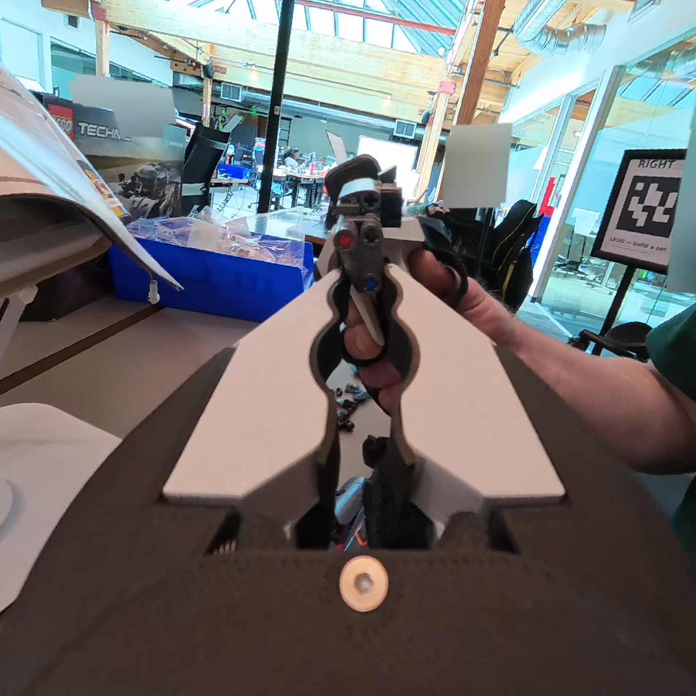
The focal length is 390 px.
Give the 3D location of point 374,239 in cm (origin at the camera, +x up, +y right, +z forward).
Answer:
(3.7, 0.9, 12.8)

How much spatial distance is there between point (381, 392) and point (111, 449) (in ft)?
0.757

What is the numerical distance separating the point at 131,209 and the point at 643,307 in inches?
175.93

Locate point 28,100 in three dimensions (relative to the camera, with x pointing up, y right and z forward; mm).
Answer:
(213, -272, 329)

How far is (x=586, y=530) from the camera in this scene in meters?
0.060

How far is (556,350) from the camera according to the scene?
306mm

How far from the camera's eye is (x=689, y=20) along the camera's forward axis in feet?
8.028

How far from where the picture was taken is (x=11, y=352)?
434 millimetres

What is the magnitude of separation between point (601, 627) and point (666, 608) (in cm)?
1.2

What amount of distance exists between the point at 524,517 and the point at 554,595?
0.013 metres

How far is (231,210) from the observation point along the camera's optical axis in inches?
153.35

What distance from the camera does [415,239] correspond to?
193 mm

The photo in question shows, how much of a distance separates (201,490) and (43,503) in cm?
28.7

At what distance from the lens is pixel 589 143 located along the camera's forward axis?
3624 mm

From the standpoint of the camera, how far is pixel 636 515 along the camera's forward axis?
61 mm

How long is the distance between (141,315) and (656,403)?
608mm

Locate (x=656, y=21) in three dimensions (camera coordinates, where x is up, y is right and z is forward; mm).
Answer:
(2641, 2488, 2809)

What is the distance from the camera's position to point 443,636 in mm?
48
